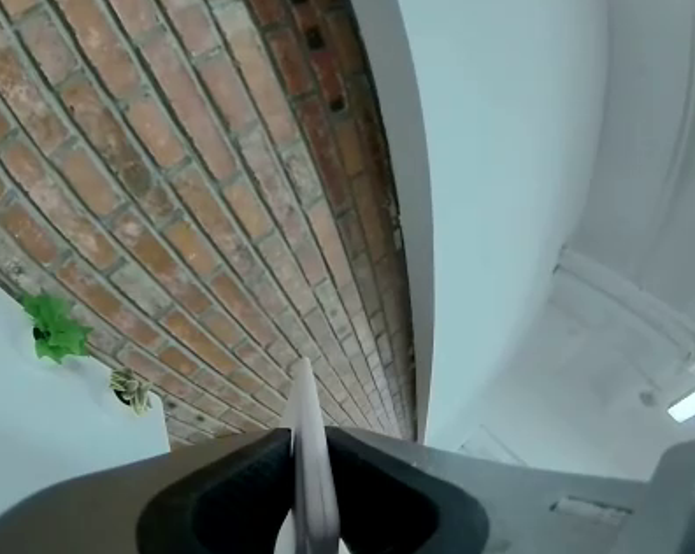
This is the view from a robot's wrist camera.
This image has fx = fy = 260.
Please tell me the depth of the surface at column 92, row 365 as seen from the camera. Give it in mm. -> Approximately 324mm.
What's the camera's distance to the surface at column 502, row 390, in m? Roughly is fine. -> Approximately 2.70m.
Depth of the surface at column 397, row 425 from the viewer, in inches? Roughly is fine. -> Approximately 70in.
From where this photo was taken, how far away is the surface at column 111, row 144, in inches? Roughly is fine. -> Approximately 10in.
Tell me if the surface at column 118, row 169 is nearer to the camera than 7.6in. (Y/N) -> N.
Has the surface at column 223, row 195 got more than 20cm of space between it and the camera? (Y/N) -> Y.
